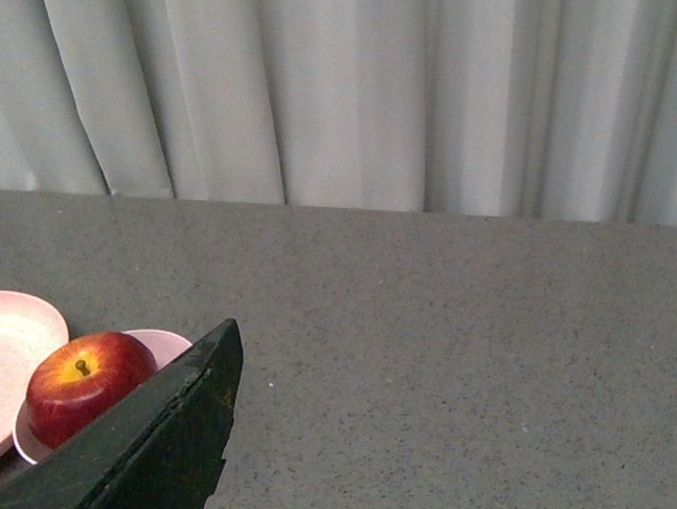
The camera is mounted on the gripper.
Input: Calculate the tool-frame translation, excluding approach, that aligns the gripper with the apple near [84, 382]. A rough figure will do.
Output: Left 218 millimeters and down 202 millimeters.
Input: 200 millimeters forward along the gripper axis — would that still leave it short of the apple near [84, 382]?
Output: No.
